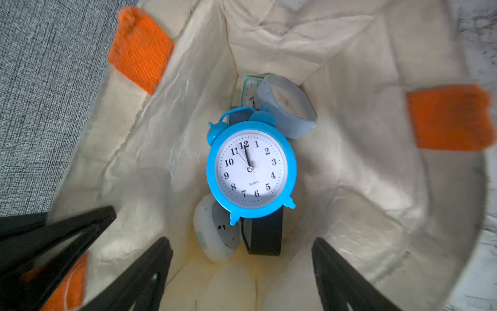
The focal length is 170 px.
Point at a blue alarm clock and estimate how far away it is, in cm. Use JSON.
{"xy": [251, 159], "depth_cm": 16.7}
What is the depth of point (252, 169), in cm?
16.6
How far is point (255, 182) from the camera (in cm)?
16.6
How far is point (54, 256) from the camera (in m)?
0.104
